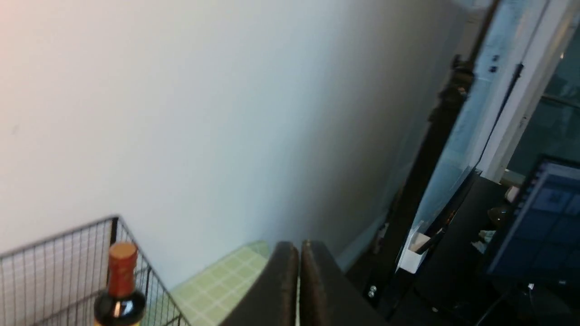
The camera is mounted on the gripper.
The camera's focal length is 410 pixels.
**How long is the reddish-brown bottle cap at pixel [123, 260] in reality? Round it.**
approx. 7cm

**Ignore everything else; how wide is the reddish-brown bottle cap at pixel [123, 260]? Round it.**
approx. 3cm

